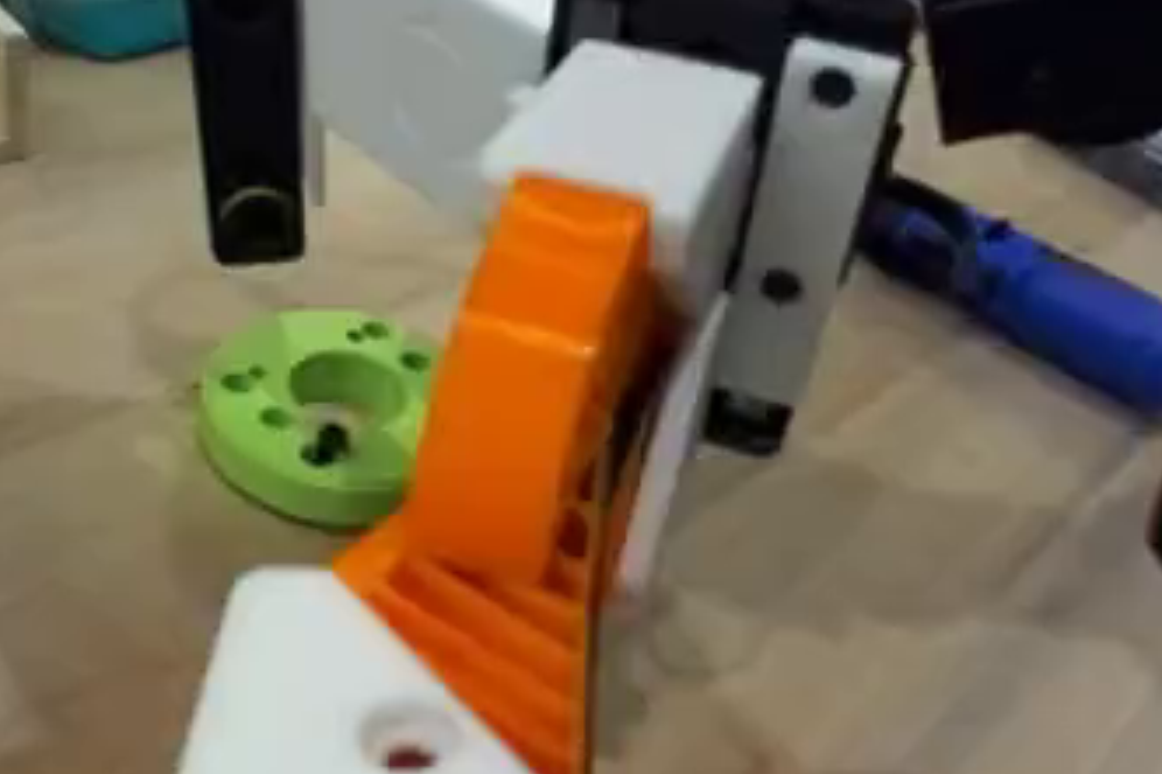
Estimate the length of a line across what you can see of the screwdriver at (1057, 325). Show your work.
True size ≈ 4.6 cm
Endpoints: (1040, 359), (1090, 266)
Size in pixels = sqrt((1090 - 1040)^2 + (359 - 266)^2) = 106 px
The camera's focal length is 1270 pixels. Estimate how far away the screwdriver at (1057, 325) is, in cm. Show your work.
Distance from the camera = focal length * true size / size in pixels = 1270 * 4.6 / 106 = 55.1 cm
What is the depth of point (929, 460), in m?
0.498
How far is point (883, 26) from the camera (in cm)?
21.8
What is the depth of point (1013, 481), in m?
0.504
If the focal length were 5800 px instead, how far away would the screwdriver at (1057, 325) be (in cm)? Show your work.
Distance from the camera = focal length * true size / size in pixels = 5800 * 4.6 / 106 = 251.7 cm
